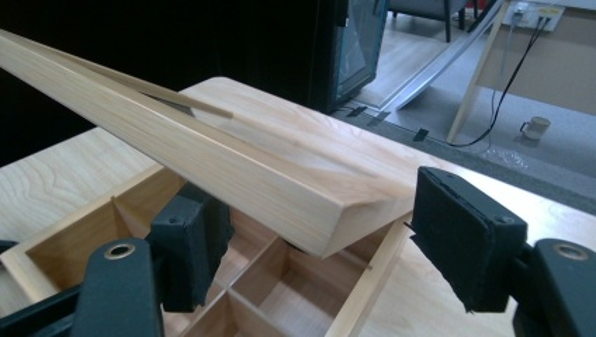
Query: distance from camera to point x=262, y=25? Roughly is fine.
Result: 140 centimeters
Query: What distance separates the box at pixel x=62, y=253 from the camera? Roughly is fine.
Result: 24 centimeters
Query: Estimate how far from the lens point x=564, y=25 is. Roughly is fine.
Result: 113 centimeters
Query: What depth would a depth sensor at the camera report for point x=139, y=38? Roughly is fine.
Result: 102 centimeters
